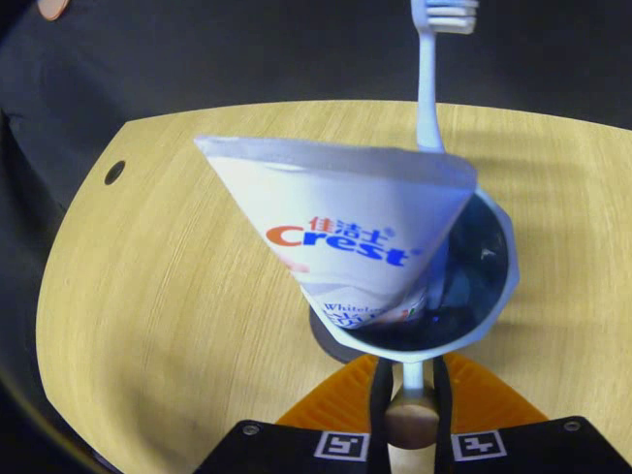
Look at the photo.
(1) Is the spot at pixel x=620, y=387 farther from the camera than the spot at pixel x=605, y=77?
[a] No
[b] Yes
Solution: a
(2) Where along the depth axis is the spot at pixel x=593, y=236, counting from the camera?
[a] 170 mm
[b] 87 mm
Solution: a
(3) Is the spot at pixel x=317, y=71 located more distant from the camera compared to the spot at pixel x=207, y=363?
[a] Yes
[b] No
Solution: a
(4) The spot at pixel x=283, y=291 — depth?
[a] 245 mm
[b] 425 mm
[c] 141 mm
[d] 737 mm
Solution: a
